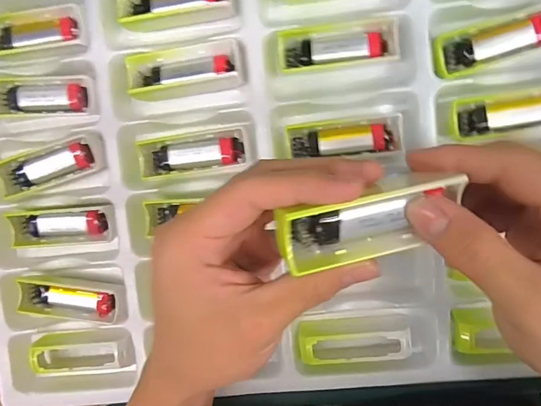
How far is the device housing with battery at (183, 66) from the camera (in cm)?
30.8
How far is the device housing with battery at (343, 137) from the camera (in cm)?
31.0
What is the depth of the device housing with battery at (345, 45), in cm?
30.3
